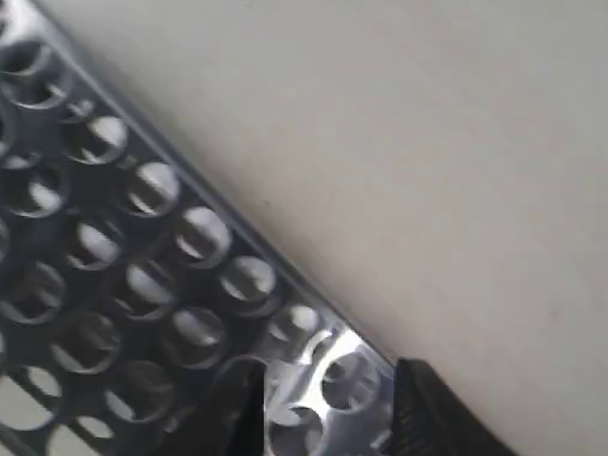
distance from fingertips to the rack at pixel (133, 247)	11 centimeters
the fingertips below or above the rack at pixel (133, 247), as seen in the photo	below
